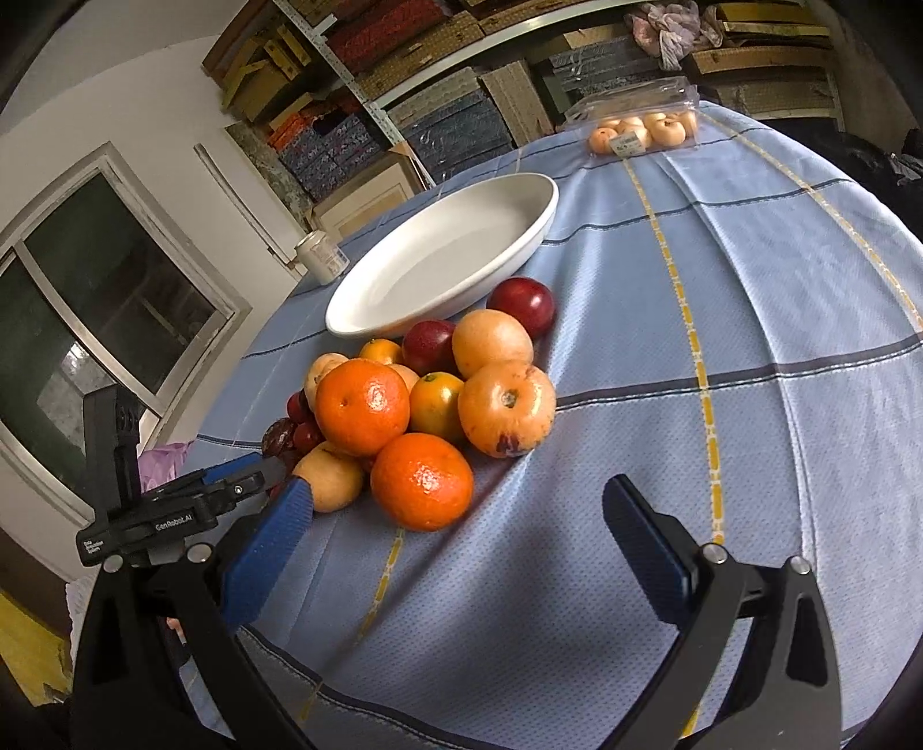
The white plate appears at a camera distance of 35.9 cm.
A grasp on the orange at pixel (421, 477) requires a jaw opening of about 4.5 cm.
